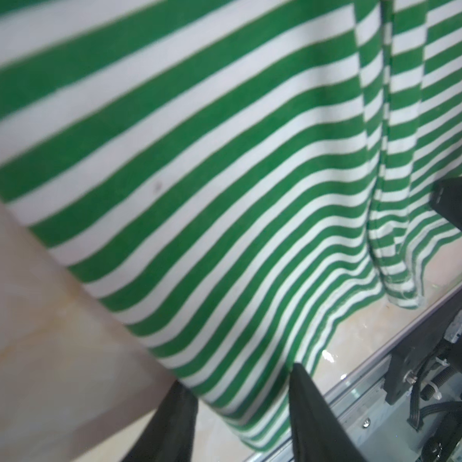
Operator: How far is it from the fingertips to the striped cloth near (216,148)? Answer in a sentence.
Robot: Measured at the fingertips, my distance to the striped cloth near (216,148) is 7.7 centimetres.
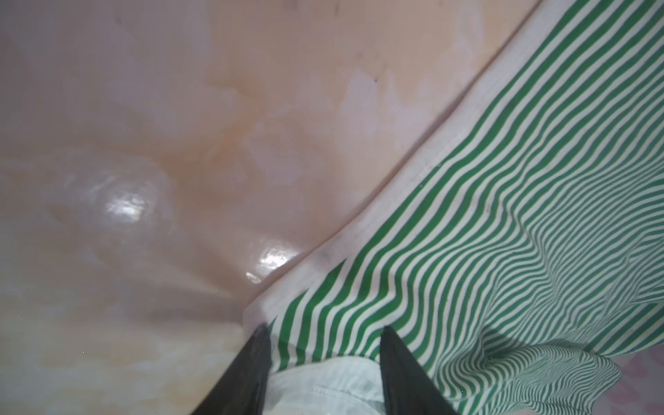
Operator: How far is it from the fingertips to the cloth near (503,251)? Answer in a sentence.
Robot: Measured at the fingertips, my distance to the cloth near (503,251) is 12.8 centimetres.
